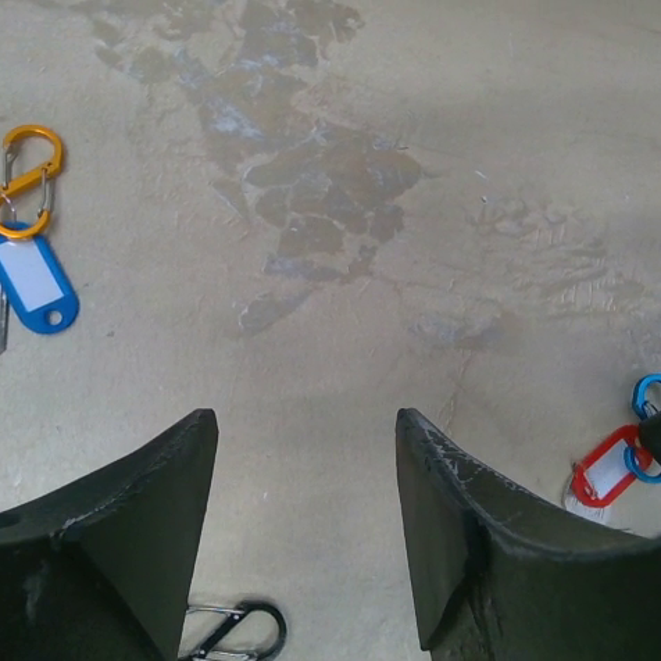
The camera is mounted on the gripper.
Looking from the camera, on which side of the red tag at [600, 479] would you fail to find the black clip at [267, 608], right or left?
right
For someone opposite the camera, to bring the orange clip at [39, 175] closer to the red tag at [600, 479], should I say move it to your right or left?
left
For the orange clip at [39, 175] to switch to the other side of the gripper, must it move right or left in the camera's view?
right
